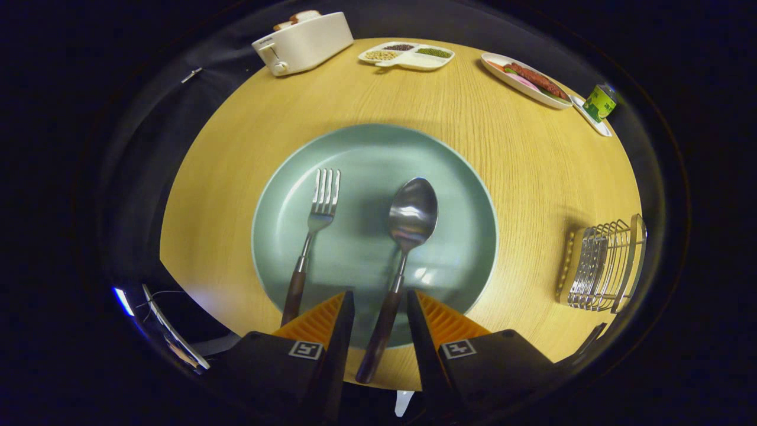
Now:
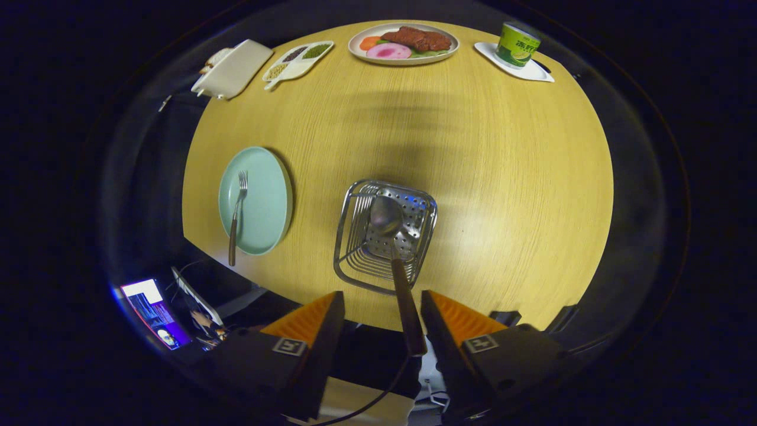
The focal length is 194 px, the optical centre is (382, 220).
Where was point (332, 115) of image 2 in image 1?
[507, 128]
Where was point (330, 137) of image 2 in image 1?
[517, 153]
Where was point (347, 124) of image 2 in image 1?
[529, 145]
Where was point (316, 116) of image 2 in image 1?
[485, 120]
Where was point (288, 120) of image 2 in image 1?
[434, 110]
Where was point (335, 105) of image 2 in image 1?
[504, 118]
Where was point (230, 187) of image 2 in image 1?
[288, 191]
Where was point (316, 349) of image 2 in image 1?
on the gripper
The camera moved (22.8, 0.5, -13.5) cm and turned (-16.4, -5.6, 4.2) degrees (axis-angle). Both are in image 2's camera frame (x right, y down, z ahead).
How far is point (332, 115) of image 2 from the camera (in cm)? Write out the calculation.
Same point in image 1: (507, 128)
Lens distortion: too large to triangulate
Depth ≈ 24.7 cm
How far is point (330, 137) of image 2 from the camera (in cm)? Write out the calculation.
Same point in image 1: (517, 153)
Lens distortion: too large to triangulate
Depth ≈ 25.1 cm
